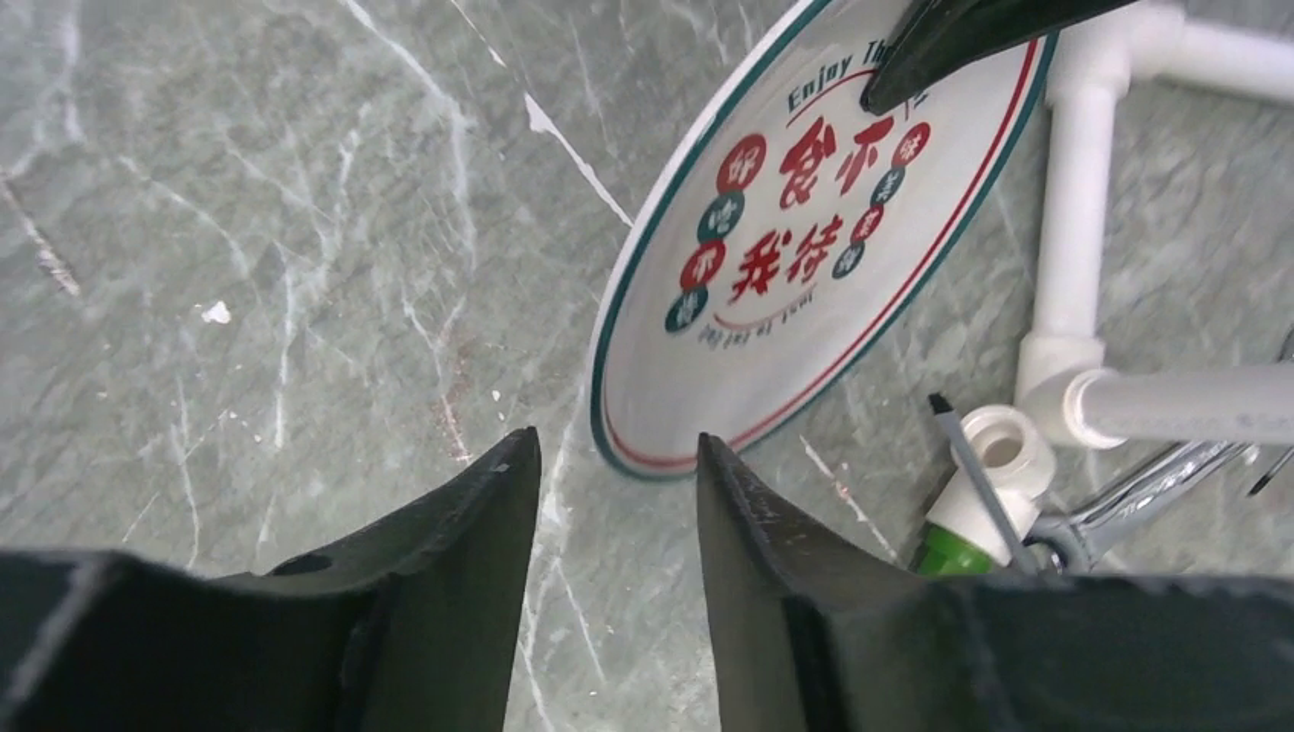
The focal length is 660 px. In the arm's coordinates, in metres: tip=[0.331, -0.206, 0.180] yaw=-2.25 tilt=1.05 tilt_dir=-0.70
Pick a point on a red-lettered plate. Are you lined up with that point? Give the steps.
Red-lettered plate: at (815, 199)
Going straight down, the gripper lands at: (618, 454)
Gap right in the image ≈ 0.061 m
Gap up in the image ≈ 0.081 m
Image right, in the arm's axes = (cos(yaw), sin(yaw)) = (cos(-2.25), sin(-2.25)) = (-0.628, -0.778)
Image up, in the arm's axes = (-sin(yaw), cos(yaw)) = (0.778, -0.628)
Move = gap right × image right + gap up × image up = 0.061 × (-0.628, -0.778) + 0.081 × (0.778, -0.628) = (0.025, -0.098) m
Goal = tip + move = (0.331, -0.206) + (0.025, -0.098) = (0.356, -0.304) m
Length of the move = √(0.025² + (-0.098)²) = 0.101 m
Lined up (within 0.02 m)? 0.101 ≥ 0.02, so no
